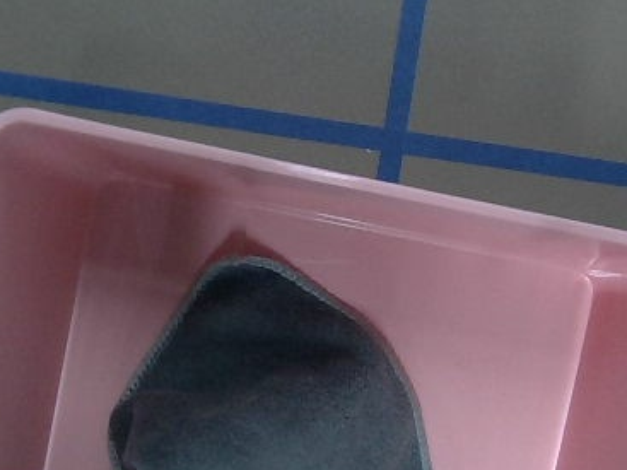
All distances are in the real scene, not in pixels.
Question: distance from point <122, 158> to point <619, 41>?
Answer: 0.220 m.

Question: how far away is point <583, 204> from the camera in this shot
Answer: 0.351 m.

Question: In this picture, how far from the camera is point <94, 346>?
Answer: 0.345 m.

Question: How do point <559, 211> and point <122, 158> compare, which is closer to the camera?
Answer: Point <122, 158>.

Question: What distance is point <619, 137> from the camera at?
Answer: 0.351 m.

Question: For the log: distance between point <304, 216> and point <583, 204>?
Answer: 0.124 m.

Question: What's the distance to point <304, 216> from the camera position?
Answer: 0.345 m.

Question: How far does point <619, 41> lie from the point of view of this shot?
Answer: 0.351 m.

